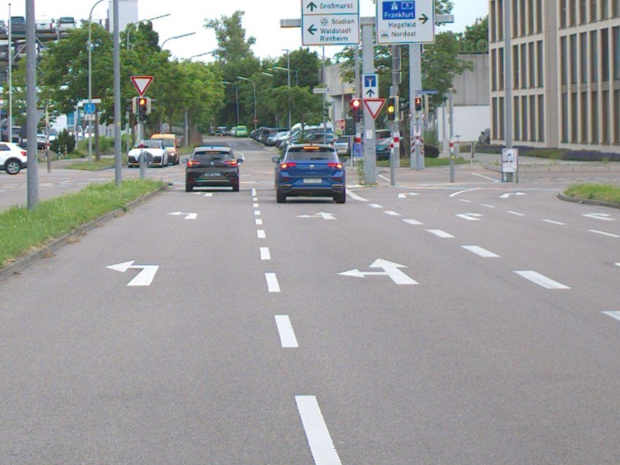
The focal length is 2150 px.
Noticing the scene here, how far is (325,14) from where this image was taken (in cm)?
7687

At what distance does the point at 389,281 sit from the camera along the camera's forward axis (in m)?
24.2

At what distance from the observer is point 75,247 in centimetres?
3028

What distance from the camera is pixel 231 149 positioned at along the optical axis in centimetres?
6817

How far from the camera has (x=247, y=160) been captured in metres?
68.1

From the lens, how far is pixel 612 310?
64.8 feet

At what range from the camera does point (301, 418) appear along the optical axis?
12.1m

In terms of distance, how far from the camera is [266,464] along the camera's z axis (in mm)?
10307
